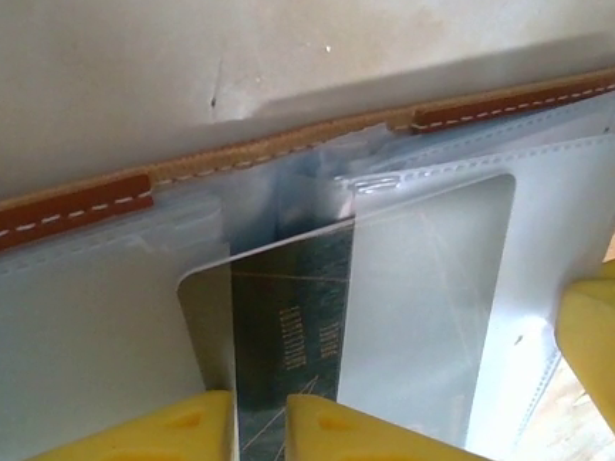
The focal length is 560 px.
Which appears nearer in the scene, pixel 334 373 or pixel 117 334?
pixel 117 334

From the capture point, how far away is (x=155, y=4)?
0.209 feet

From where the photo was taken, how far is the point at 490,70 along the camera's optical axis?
95mm

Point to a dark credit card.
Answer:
(287, 325)

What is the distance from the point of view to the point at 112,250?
0.227 ft

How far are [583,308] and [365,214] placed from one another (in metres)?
0.06

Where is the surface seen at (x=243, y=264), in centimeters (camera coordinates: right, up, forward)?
(-0.9, -0.5, 7.8)

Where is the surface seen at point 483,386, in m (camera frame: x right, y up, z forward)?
(0.039, -0.035, 0.128)

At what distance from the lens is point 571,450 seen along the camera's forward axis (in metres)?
0.23

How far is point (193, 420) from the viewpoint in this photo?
0.08 meters

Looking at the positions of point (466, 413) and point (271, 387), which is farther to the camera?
point (466, 413)

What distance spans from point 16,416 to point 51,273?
22 millimetres

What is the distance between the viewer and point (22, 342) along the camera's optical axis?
68 mm

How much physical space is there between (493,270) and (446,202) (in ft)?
0.07

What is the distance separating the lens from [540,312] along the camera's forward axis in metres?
0.12

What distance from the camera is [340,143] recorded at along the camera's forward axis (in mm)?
84

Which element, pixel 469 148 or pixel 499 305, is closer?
pixel 469 148

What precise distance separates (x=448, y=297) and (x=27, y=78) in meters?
0.08
